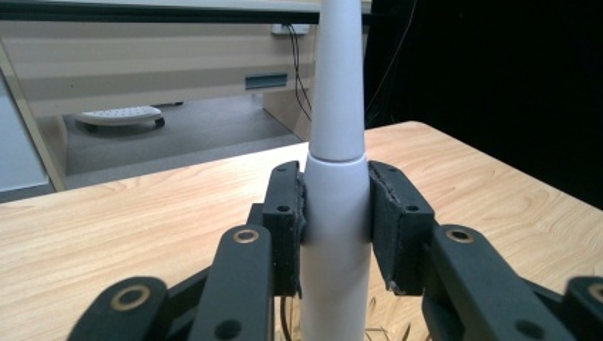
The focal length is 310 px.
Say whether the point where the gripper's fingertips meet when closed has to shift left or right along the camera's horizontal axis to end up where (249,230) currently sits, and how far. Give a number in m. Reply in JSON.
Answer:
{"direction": "left", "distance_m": 0.022}

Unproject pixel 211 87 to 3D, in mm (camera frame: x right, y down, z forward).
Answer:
(-380, -350, 1292)

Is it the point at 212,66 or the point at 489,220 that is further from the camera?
the point at 212,66

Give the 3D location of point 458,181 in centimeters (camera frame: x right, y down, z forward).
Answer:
(21.1, 1.4, 41.4)

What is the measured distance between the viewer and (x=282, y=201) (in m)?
0.082

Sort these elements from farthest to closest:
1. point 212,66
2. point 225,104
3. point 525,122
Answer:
point 225,104 > point 212,66 > point 525,122

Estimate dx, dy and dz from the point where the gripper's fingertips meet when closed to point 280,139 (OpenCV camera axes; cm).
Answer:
(-12.3, -17.4, 155.3)

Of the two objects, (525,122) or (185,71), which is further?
(185,71)

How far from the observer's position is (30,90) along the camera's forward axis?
38.92 inches

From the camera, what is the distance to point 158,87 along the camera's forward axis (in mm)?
1185

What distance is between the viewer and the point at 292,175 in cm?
9.7

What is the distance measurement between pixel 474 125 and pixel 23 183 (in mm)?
1642

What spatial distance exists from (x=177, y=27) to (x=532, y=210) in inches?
46.69

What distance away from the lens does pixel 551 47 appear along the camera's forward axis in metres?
0.893

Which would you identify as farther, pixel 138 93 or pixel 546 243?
pixel 138 93

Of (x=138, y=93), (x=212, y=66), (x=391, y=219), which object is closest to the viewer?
(x=391, y=219)

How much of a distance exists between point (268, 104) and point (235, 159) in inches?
64.05

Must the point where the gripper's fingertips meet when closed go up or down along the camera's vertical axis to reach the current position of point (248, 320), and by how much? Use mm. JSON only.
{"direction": "down", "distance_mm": 16}

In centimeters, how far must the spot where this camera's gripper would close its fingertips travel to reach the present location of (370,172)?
1.7

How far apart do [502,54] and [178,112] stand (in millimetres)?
1623

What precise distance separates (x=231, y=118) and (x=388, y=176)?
1.828 m

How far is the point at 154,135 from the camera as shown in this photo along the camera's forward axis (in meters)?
1.582

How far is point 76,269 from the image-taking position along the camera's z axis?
248 millimetres

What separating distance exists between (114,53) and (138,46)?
0.082 metres

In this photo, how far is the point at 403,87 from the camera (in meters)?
1.323

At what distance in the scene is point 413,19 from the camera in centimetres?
115.7

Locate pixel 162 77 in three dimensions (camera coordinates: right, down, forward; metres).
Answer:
(-0.531, -0.357, 1.175)
